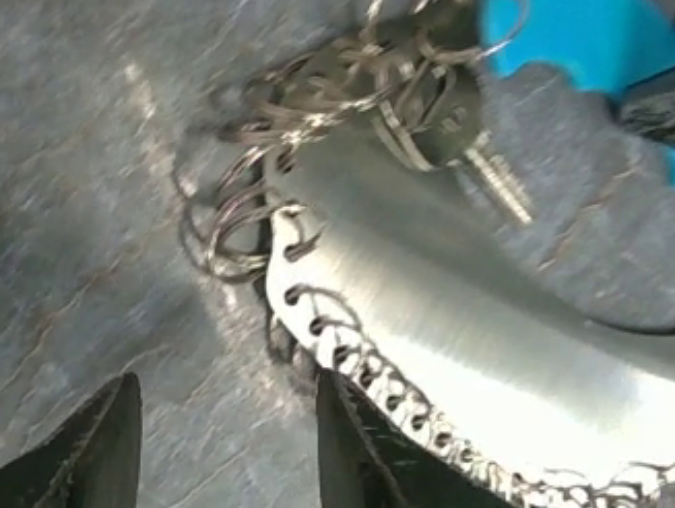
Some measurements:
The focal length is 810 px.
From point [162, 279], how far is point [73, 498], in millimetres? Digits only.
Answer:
84
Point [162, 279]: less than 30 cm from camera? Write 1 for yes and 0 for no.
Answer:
1
